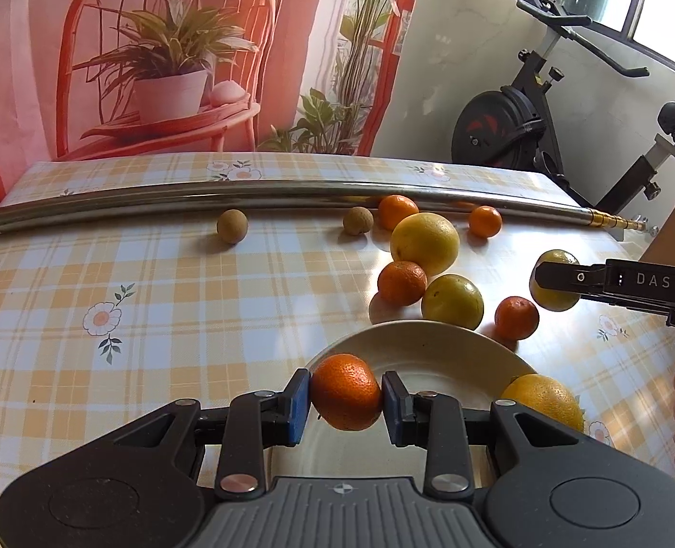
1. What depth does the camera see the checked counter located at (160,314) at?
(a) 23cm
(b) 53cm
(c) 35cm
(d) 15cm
(a)
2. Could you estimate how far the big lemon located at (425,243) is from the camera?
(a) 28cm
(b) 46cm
(a)
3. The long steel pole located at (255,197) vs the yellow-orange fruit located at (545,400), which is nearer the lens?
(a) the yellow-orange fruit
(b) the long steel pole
(a)
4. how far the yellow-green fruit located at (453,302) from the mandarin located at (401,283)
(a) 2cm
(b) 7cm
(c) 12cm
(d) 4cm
(d)
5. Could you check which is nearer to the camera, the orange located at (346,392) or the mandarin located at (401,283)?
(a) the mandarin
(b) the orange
(b)
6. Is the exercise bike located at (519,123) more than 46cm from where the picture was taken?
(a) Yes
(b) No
(a)
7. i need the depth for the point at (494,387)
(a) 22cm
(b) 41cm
(a)
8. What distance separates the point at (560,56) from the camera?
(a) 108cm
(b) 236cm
(a)
